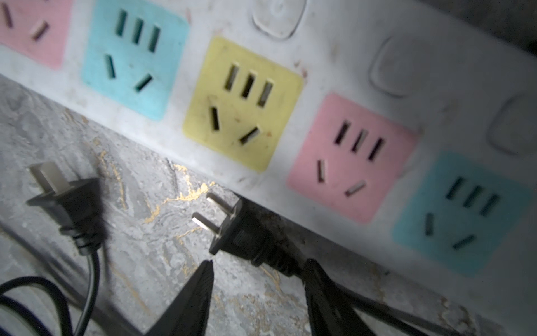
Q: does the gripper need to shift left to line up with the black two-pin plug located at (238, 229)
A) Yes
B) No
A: A
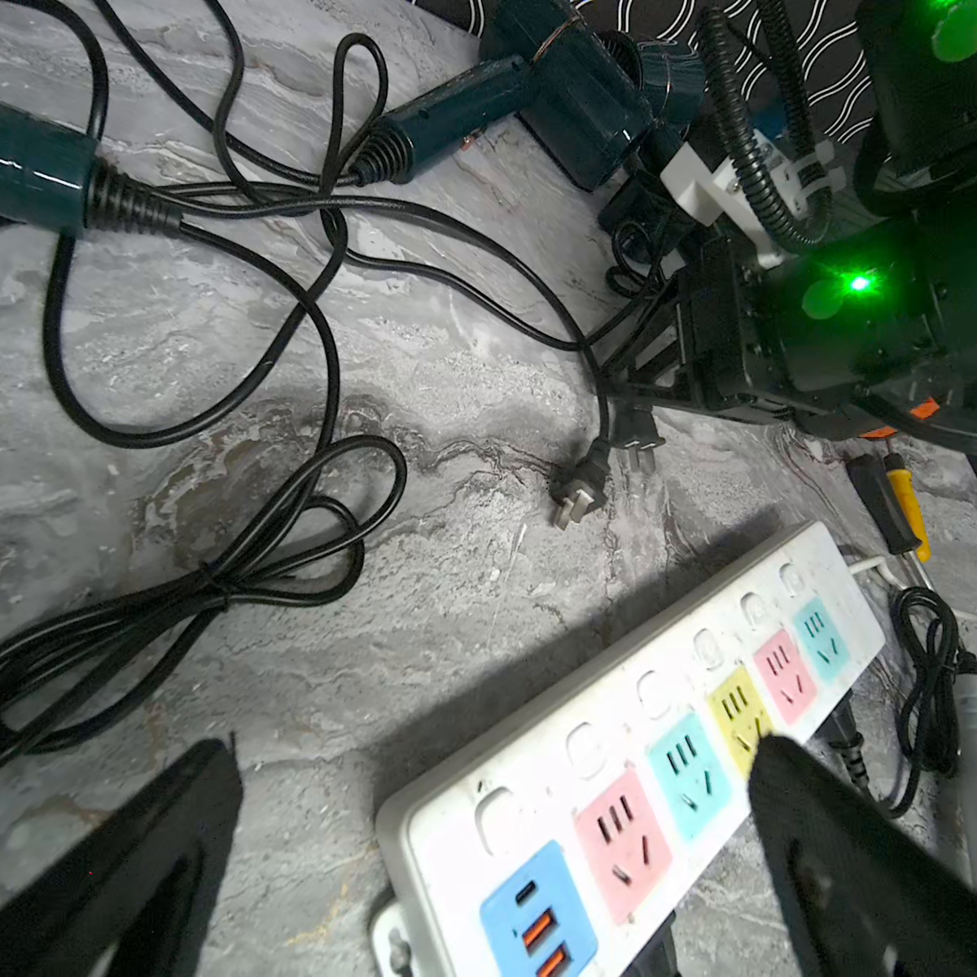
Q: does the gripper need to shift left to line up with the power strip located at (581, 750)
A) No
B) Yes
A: A
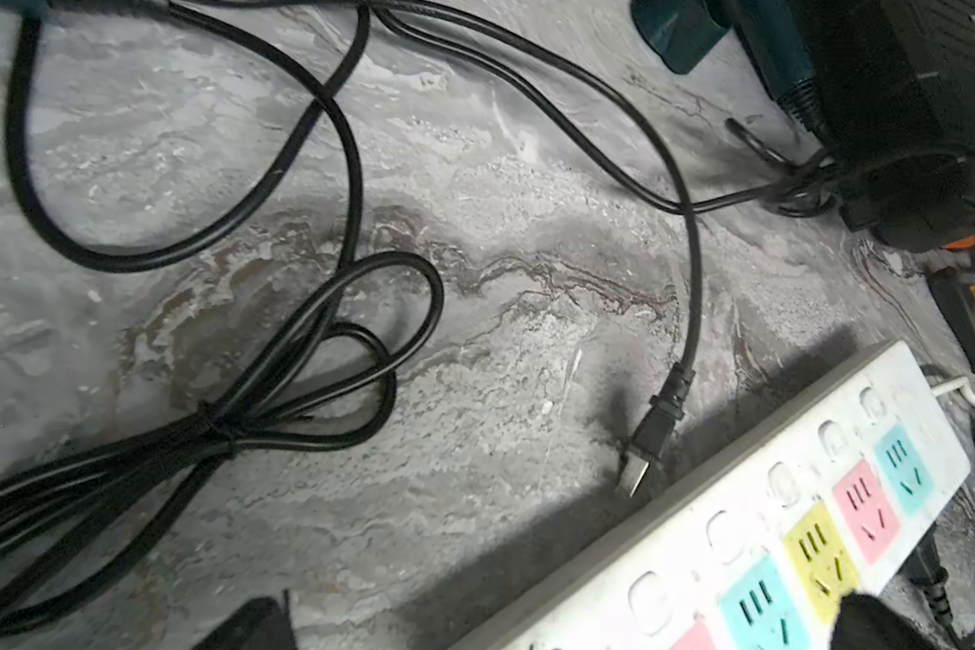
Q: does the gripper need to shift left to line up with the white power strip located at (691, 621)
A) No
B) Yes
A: A
